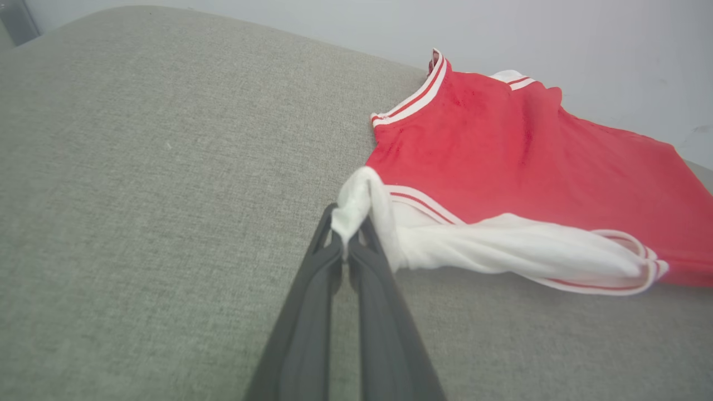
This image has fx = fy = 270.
[INFO] depth reading for point 407,76: 33 centimetres
[INFO] point 179,167 vs point 175,62 closest: point 179,167
[INFO] closer one (point 597,114, point 545,182): point 545,182
[INFO] point 550,135 depth from viewpoint: 25 centimetres
[INFO] point 82,292 depth from viewpoint: 11 centimetres
[INFO] d(point 407,76, point 179,167): 27 centimetres
[INFO] Euclidean point 597,114–point 545,182: 54 centimetres
